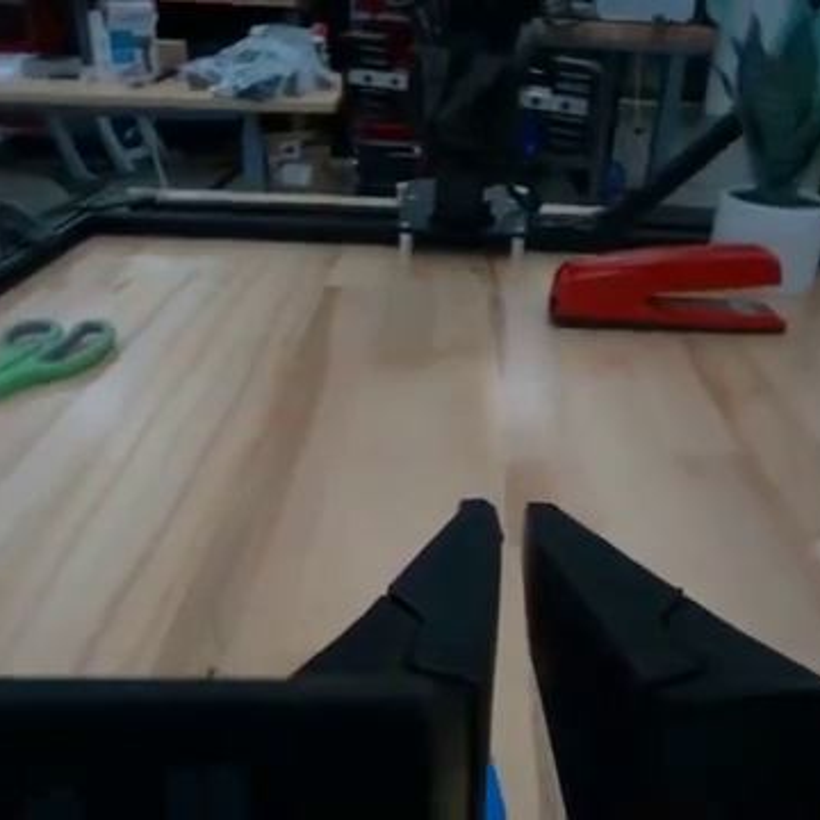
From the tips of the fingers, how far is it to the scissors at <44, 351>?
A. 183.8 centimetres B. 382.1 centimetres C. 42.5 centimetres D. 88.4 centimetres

C.

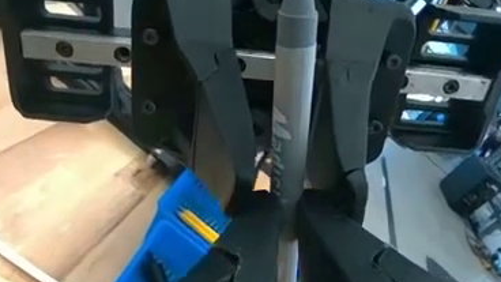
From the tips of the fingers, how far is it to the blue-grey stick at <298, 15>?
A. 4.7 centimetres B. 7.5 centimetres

A.

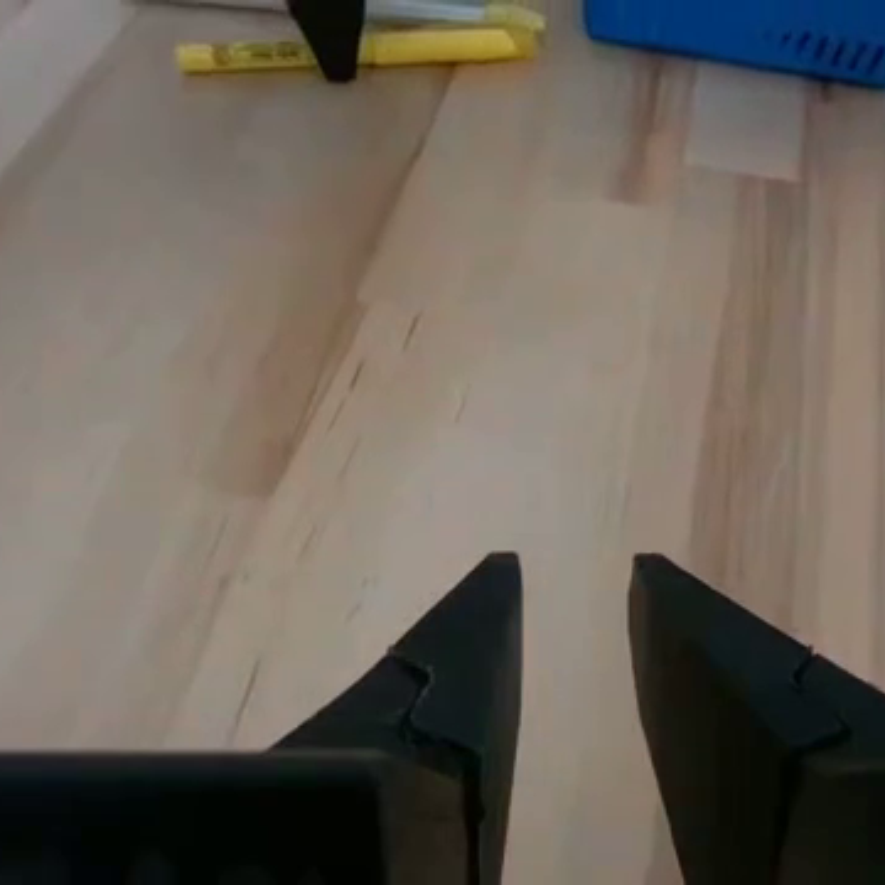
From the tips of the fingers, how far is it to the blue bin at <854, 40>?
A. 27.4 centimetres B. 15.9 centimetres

A.

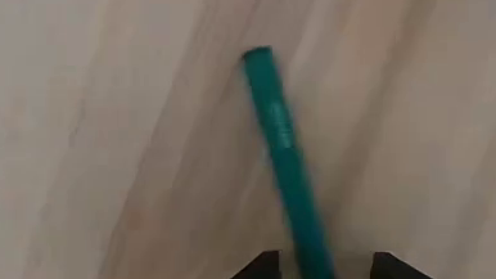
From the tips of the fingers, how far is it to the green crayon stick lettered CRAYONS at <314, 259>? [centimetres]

0.5 centimetres

